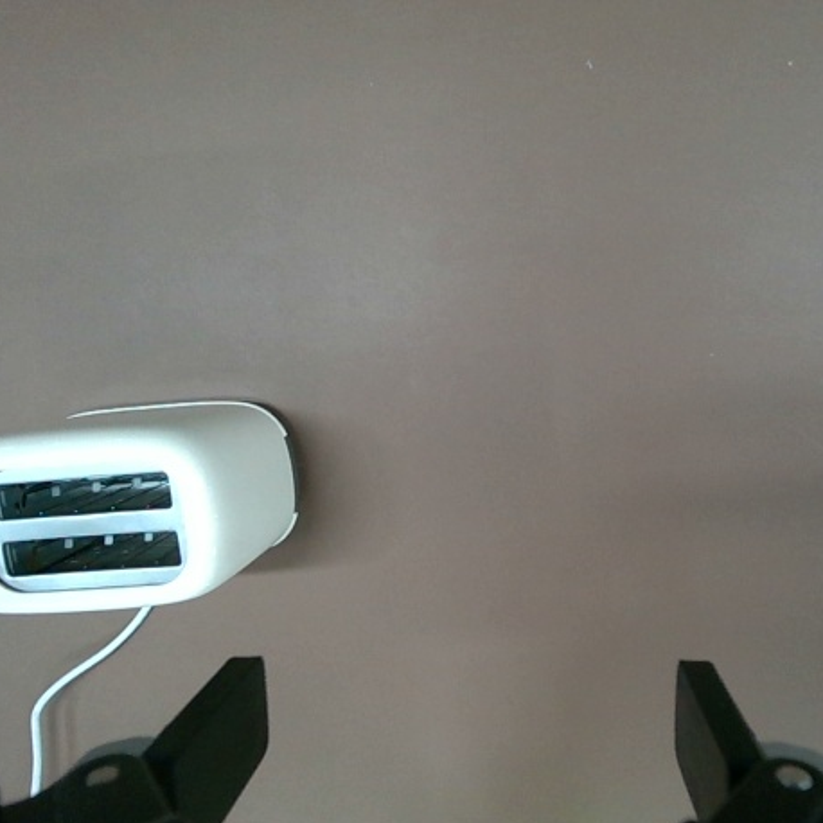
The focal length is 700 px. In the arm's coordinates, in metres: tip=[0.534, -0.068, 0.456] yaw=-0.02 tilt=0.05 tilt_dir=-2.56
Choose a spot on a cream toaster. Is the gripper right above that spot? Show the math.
Cream toaster: at (115, 522)
Where the gripper would land: (523, 449)
Gap right in the image ~ -0.287 m
Gap up in the image ~ -0.029 m
Image right, in the arm's axes = (cos(yaw), sin(yaw)) = (cos(-0.02), sin(-0.02)) = (1.000, -0.020)
Image up, in the arm's axes = (-sin(yaw), cos(yaw)) = (0.020, 1.000)
Move = gap right * image right + gap up * image up = -0.287 * (1.000, -0.020) + (-0.029) * (0.020, 1.000) = (-0.288, -0.023) m
Target = tip + move = (0.534, -0.068) + (-0.288, -0.023) = (0.246, -0.091) m
Length of the move = sqrt((-0.288)**2 + (-0.023)**2) = 0.289 m
Lined up (within 0.02 m)? 0.289 >= 0.02, so no
